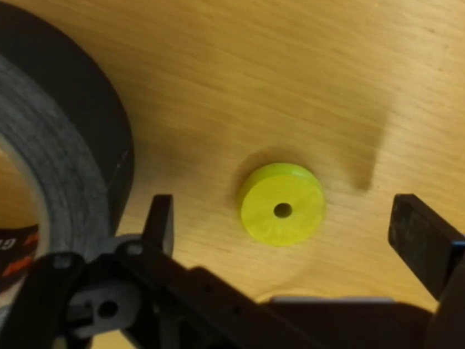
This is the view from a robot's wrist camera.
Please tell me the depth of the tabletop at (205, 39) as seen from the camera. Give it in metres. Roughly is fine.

0.15 metres.

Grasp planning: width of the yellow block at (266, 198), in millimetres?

35 millimetres

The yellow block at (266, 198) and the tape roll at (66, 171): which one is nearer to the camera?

The tape roll is the nearer one.

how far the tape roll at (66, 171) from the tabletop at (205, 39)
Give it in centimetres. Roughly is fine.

Around 7 centimetres, point to point.

